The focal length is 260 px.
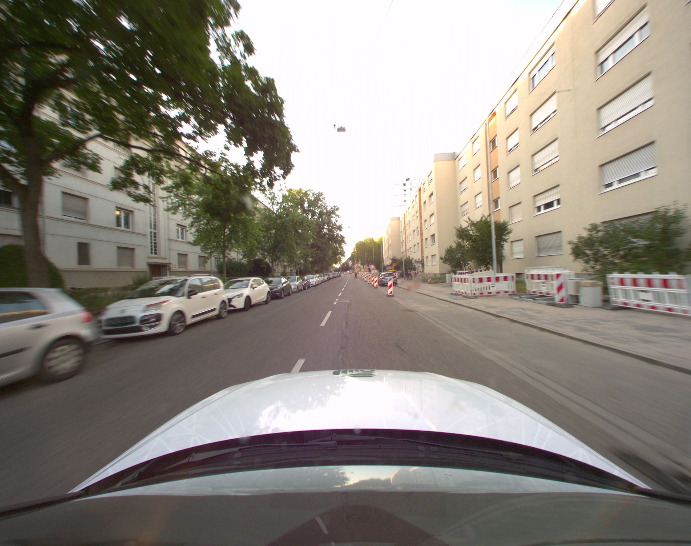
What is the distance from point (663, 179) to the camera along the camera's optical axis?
32.8ft

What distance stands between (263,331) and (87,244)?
1912 cm

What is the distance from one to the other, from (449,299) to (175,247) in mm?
26670

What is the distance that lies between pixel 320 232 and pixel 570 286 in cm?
4880

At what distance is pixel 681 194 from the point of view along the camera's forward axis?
9416 mm

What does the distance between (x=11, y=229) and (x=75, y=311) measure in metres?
16.3

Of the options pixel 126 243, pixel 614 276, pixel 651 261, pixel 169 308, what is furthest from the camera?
pixel 126 243

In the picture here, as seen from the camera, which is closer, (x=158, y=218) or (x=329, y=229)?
(x=158, y=218)

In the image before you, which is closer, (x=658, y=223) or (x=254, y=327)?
(x=254, y=327)

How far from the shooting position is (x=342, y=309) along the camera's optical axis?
10.8m

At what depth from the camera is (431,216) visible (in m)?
36.5

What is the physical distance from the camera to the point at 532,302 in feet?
33.7

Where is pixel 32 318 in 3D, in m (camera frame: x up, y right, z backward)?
(-0.65, -4.49, -3.66)

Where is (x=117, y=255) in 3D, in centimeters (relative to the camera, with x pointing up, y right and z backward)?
(119, -1783, -1981)

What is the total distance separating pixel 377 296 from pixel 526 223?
12.3m

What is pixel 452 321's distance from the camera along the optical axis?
25.0 ft

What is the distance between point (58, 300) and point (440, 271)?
32.7 metres

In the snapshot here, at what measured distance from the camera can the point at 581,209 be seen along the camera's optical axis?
1383 cm

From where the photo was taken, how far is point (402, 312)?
31.9 ft

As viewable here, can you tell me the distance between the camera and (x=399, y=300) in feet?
45.7

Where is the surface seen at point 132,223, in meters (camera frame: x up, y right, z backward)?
(3.92, -17.91, -21.24)

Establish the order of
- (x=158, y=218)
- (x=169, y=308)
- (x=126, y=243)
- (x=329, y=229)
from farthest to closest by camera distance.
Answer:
(x=329, y=229), (x=158, y=218), (x=126, y=243), (x=169, y=308)

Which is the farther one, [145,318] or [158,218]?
[158,218]
